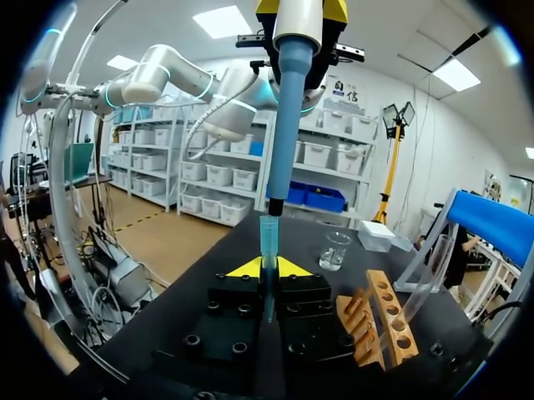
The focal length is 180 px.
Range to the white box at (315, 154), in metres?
About 1.77 metres.
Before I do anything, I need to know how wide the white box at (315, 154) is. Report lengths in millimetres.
About 256 millimetres.
